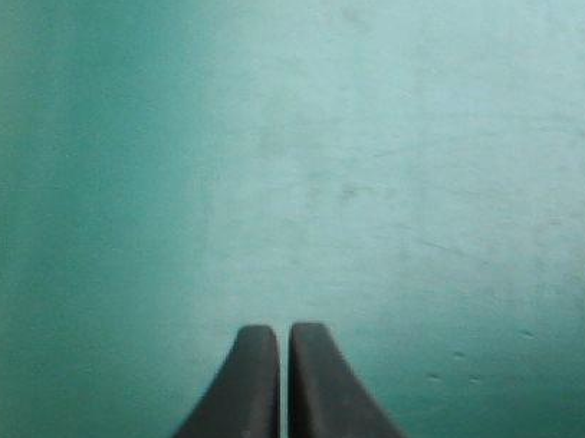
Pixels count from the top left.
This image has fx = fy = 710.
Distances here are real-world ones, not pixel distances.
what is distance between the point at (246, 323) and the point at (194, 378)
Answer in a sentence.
The actual distance between the point at (246, 323) and the point at (194, 378) is close to 2.7cm.
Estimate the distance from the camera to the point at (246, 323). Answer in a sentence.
Seen from the camera, the point at (246, 323) lies at a depth of 26.8cm.
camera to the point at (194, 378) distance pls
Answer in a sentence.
The camera depth at the point at (194, 378) is 25.9cm.
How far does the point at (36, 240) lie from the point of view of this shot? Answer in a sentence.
The camera depth at the point at (36, 240) is 26.3cm.
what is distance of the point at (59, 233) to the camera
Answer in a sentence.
In this image, the depth of the point at (59, 233) is roughly 26.5cm.
